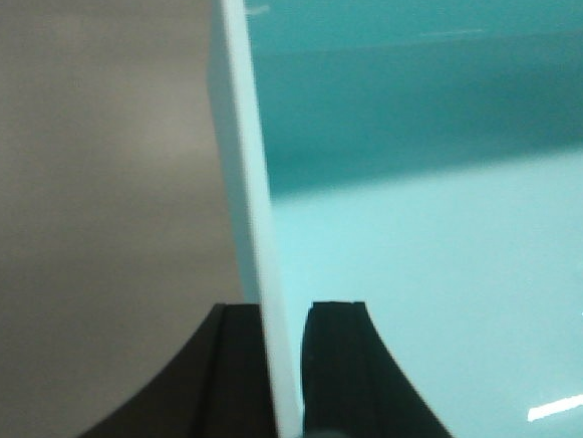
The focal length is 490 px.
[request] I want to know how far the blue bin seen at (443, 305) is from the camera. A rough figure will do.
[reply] Approximately 21 centimeters.
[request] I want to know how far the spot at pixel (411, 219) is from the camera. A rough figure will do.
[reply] Approximately 21 centimeters.
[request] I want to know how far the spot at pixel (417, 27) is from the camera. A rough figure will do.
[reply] Approximately 21 centimeters.
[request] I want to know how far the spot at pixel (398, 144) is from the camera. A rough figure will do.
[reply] Approximately 22 centimeters.
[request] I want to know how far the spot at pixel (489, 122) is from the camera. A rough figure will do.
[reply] Approximately 23 centimeters.
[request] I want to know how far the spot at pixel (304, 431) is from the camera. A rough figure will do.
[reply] Approximately 7 centimeters.
